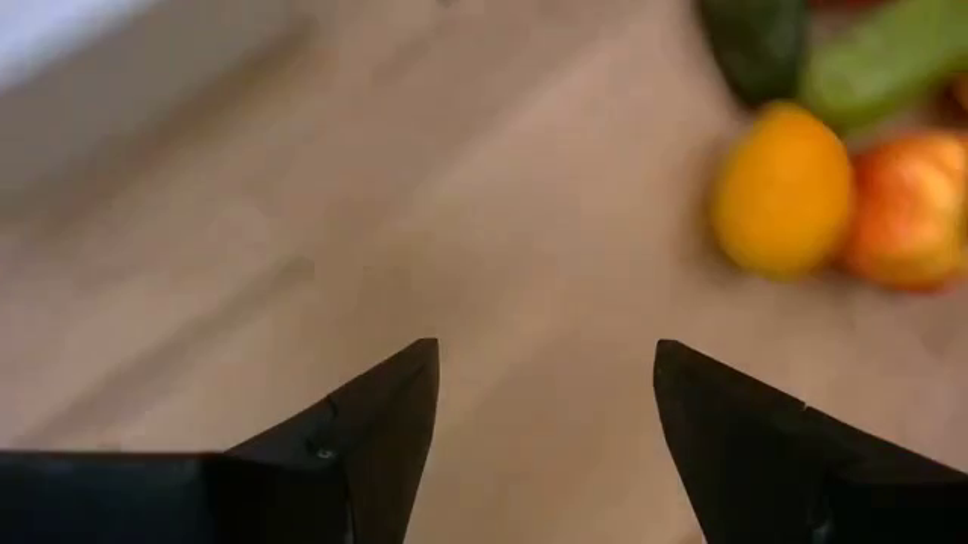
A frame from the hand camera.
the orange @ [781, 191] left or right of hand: right
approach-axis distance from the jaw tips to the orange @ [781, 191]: 14 cm
